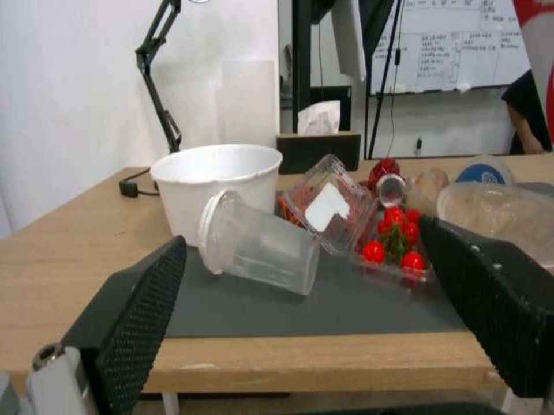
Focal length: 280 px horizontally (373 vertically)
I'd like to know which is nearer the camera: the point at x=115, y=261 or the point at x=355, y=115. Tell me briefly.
the point at x=115, y=261
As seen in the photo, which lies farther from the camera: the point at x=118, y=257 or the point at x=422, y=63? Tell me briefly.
The more distant is the point at x=422, y=63.
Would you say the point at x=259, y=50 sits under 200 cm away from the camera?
Yes
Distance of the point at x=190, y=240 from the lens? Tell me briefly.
About 42.3 cm.
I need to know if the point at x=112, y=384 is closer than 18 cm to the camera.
Yes
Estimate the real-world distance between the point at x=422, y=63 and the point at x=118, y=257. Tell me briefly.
It comes to 268.2 cm.
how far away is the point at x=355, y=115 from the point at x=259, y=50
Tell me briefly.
Estimated: 205.9 cm.
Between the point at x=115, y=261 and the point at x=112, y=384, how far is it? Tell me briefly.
About 38.9 cm apart.
